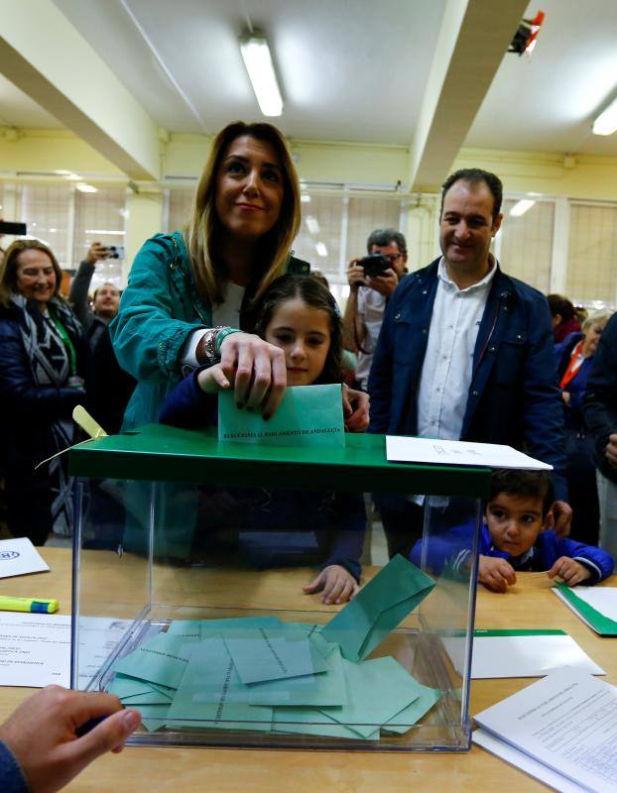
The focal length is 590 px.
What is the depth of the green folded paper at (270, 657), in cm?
67.4
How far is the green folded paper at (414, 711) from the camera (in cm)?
63.7
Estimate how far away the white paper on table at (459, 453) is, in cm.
65.8
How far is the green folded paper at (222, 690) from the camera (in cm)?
62.3
